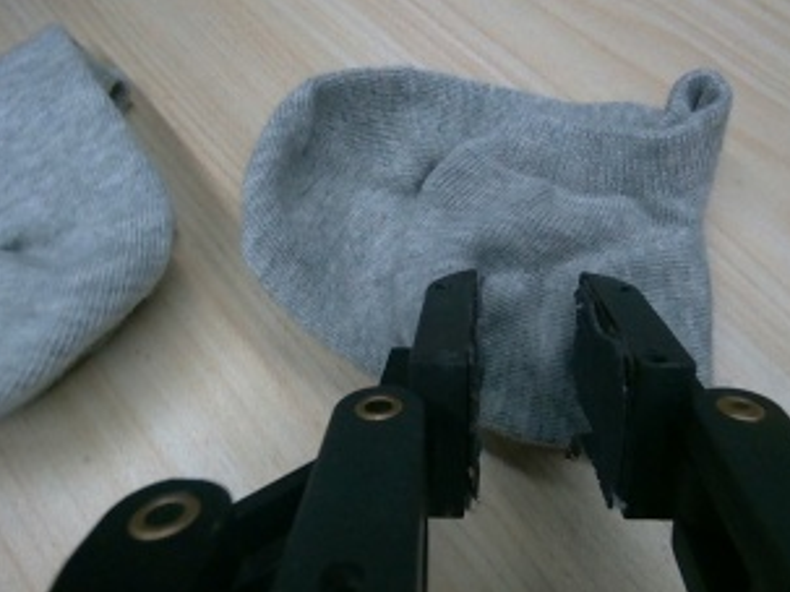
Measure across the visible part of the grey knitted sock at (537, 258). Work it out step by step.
Real size ~ 7.8 cm
Edges: (248, 258), (705, 258)
Size in the image = 705 - 248 = 457 px
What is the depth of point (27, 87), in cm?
12.1
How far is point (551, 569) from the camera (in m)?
0.102
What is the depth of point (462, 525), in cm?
10.5
